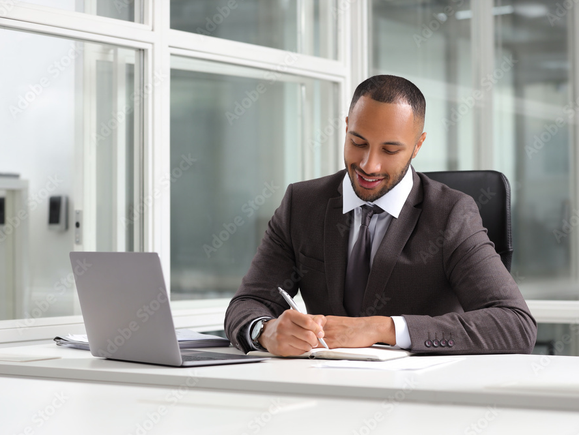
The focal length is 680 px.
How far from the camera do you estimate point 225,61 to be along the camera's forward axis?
10.6ft

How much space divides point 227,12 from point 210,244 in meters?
1.13

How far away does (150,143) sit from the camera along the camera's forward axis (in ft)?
9.82

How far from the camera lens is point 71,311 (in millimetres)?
2800

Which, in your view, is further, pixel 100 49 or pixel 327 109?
pixel 327 109

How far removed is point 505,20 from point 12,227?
103 inches

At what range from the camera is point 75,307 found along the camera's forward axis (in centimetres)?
281

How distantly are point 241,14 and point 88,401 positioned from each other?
8.51 feet

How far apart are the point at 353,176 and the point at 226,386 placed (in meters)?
0.90

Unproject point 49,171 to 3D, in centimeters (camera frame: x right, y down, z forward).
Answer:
(-96, -19, 275)

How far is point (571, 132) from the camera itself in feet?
11.2

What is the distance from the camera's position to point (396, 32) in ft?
12.7

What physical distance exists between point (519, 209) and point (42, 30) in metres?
2.40

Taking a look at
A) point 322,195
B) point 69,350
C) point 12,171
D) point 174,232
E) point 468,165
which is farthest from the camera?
point 468,165

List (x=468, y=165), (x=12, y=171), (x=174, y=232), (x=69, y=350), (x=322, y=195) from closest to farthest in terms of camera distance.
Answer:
1. (x=69, y=350)
2. (x=322, y=195)
3. (x=12, y=171)
4. (x=174, y=232)
5. (x=468, y=165)

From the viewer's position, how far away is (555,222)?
135 inches

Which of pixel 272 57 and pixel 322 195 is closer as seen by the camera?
pixel 322 195

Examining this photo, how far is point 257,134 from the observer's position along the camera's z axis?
11.6ft

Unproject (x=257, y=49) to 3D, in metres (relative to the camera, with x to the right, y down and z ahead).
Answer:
(-0.16, -0.83, 3.36)

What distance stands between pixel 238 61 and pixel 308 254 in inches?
64.4

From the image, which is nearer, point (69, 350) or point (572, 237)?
point (69, 350)

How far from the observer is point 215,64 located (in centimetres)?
327

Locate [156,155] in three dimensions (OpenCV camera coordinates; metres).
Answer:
(-0.58, -0.27, 3.01)
